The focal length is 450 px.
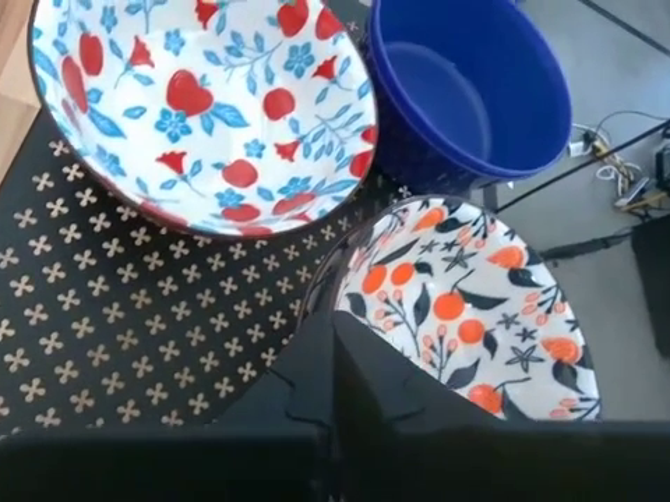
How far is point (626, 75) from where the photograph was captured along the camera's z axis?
2.80 m

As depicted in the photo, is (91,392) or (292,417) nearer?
(292,417)

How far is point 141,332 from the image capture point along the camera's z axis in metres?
0.16

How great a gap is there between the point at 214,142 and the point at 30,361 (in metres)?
0.11

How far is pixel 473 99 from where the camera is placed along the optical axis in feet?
0.93

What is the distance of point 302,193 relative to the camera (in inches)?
6.96

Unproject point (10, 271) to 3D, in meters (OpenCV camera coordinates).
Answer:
(-0.111, 0.007, 0.145)

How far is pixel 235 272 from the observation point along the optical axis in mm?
187

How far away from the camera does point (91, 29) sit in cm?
15.0

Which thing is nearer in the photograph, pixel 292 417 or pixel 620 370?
pixel 292 417

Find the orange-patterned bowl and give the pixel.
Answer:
[459,314]

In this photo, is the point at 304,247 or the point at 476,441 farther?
the point at 304,247

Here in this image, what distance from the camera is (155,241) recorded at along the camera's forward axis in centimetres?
17.3

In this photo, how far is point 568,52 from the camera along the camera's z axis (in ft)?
8.43

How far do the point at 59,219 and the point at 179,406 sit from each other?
0.268ft

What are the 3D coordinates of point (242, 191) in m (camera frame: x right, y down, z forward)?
(-0.038, -0.024, 0.184)

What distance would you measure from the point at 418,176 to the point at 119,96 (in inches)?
5.46

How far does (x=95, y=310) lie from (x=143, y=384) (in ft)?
0.10
